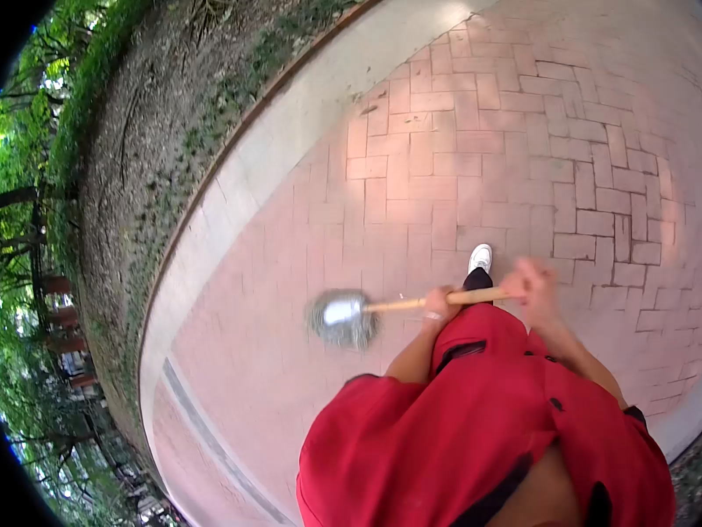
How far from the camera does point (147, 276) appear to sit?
2429 millimetres

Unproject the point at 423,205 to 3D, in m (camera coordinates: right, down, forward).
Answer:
(0.336, -0.271, 1.220)

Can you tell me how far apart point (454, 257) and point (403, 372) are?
0.838 meters

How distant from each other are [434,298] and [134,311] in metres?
3.808

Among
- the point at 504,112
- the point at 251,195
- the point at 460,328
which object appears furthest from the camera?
the point at 251,195

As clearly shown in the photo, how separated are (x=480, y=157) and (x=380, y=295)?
32.76 inches

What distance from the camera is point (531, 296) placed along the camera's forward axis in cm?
30.3

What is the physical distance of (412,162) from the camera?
121.1cm

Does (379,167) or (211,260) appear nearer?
(379,167)

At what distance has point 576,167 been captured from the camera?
2.848 feet

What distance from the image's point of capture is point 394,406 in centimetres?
23.4

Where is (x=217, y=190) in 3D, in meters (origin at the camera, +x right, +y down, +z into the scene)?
(-1.032, -0.550, 1.846)

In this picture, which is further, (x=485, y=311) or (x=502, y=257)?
(x=502, y=257)

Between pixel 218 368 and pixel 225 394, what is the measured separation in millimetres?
244

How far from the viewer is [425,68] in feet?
3.698

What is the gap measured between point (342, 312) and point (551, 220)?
111.3cm

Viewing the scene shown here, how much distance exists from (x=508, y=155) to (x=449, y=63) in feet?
1.969

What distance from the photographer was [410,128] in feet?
3.913

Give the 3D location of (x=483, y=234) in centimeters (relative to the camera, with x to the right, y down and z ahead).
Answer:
(59.5, -13.1, 110.8)

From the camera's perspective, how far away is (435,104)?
112.1 cm

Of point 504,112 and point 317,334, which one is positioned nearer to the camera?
point 504,112

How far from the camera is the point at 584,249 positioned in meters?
0.897

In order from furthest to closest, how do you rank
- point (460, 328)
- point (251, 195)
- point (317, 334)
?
point (251, 195), point (317, 334), point (460, 328)
